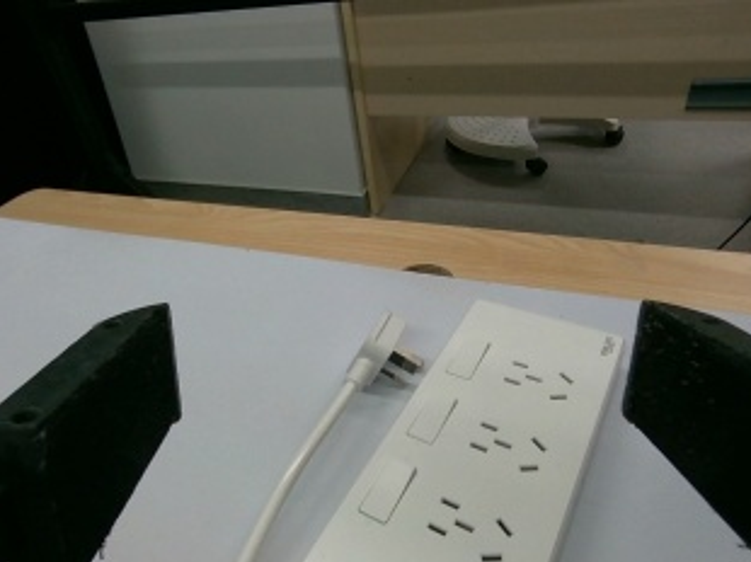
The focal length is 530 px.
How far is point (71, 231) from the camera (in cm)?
52.3
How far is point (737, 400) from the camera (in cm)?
7.4
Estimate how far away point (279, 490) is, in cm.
24.0
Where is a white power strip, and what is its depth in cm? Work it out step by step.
Pixel: (454, 512)
Edges: (387, 435), (573, 497)
Apparent size = √((573 − 387)² + (497 − 435)²) = 196 px
Physical size ≈ 8.5 cm
Distance = focal length × physical size / apparent size = 530 × 8.5 / 196 = 23.0 cm
